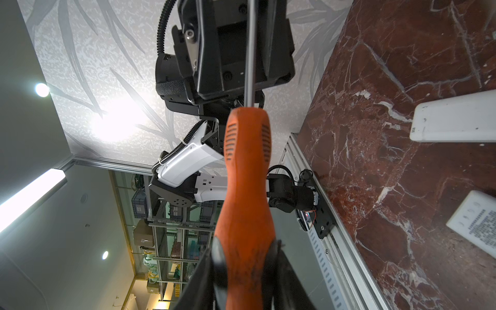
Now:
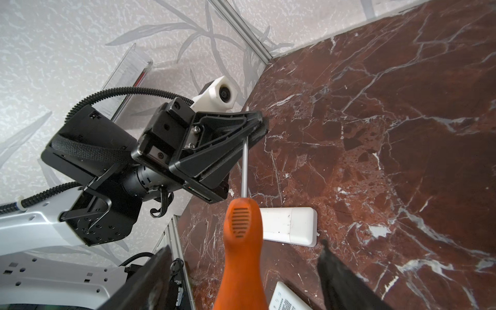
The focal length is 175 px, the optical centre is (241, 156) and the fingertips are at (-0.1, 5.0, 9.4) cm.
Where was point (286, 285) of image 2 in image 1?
[490, 195]
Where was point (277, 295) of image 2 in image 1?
[472, 206]
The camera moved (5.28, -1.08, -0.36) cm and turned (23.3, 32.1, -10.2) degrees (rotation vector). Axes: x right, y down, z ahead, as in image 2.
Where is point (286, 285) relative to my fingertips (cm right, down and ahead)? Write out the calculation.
Match in image 1: (490, 195)
Lens distortion: small
Without the rotation = (490, 195) rotated by (-23.3, -32.1, 10.2) degrees = (322, 274)
Disparity in x = 322 - 286 = 36 px
Pixels from centre = 322 - 241 = 81 px
Depth = (focal length * move right - pixels from centre * move ahead) / disparity = (175 * 5.28 - 81 * (-0.36)) / 36 = (924 - (-29.16)) / 36 = 953.16 / 36 = 26.5 cm
Right of the camera ≈ 6.8 cm
Down from the camera ≈ 18.4 cm
Offset = (right, down, depth) - fingertips = (6.8, 18.4, 26.5) - (-0.1, 5.0, 9.4) = (6.9, 13.4, 17.1) cm
If I closed now, would that point be between the fingertips? no
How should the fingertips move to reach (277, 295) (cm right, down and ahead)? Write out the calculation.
Match in image 1: (472, 206)
Lens distortion: small
Without the rotation = (472, 206) rotated by (-23.3, -32.1, 10.2) degrees = (314, 285)
Disparity in x = 314 - 277 = 37 px
Pixels from centre = 314 - 241 = 73 px
Depth = (focal length * move right - pixels from centre * move ahead) / disparity = (175 * 5.28 - 73 * (-0.36)) / 37 = (924 - (-26.28)) / 37 = 950.28 / 37 = 25.7 cm
Right of the camera ≈ 5.3 cm
Down from the camera ≈ 19.2 cm
Offset = (right, down, depth) - fingertips = (5.3, 19.2, 25.7) - (-0.1, 5.0, 9.4) = (5.4, 14.2, 16.3) cm
If I closed now, would that point be between the fingertips? no
